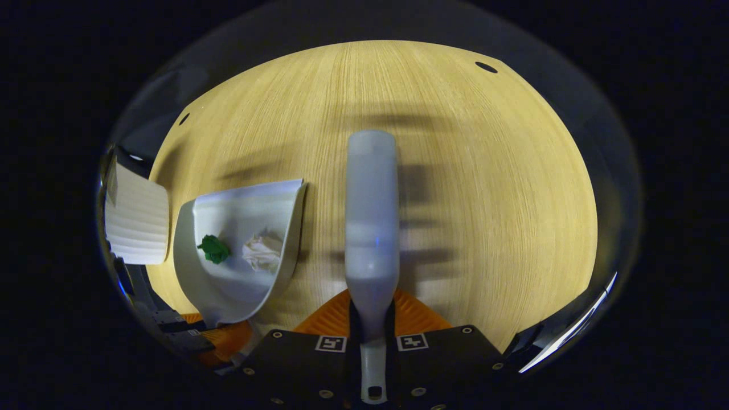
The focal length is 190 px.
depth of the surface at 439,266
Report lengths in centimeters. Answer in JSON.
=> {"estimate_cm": 13.3}
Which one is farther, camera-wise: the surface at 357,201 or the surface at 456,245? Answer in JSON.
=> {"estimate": "surface at 456,245"}
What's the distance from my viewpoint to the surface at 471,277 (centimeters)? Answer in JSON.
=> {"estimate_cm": 12.8}
